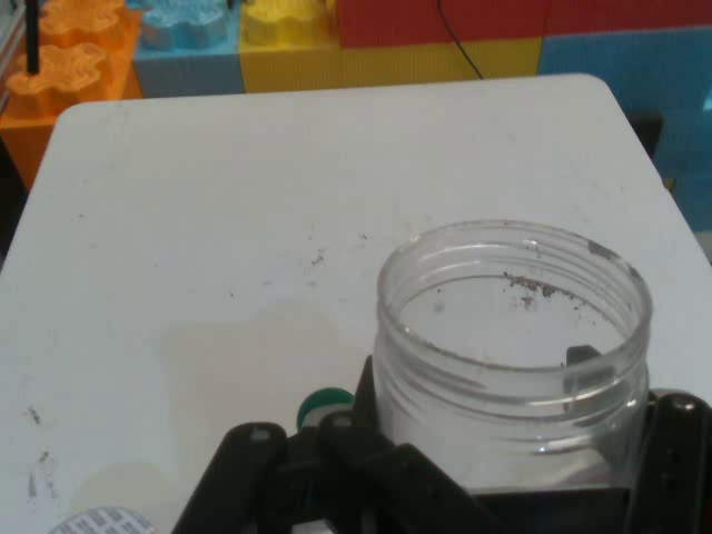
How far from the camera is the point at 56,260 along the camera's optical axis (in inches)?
22.08

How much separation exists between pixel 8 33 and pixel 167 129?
0.37 metres

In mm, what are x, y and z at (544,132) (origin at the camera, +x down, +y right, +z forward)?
(-132, 184, 672)

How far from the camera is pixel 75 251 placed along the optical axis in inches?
22.35

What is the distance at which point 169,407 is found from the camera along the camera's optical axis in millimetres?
470

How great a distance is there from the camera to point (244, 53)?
0.94 m

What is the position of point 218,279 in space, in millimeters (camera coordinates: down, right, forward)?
(12, -115, 547)

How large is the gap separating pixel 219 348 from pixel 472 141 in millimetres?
326

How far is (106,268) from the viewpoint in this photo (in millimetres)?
556

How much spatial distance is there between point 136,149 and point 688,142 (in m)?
0.89

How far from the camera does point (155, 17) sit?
0.93m

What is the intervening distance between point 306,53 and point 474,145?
1.252 feet

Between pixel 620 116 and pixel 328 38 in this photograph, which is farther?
pixel 328 38

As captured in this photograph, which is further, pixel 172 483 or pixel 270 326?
pixel 270 326

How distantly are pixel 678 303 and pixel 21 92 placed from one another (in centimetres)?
74.8

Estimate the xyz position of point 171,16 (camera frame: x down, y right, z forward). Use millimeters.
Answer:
(-341, -256, 928)

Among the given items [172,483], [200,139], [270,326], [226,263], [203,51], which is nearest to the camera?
[172,483]

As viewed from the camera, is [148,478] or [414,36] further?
[414,36]

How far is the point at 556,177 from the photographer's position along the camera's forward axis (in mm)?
629

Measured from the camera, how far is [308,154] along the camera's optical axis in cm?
65.3

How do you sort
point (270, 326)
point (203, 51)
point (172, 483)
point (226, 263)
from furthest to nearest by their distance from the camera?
point (203, 51)
point (226, 263)
point (270, 326)
point (172, 483)

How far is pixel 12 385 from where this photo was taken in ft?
1.58

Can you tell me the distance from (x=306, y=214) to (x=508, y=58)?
523 millimetres
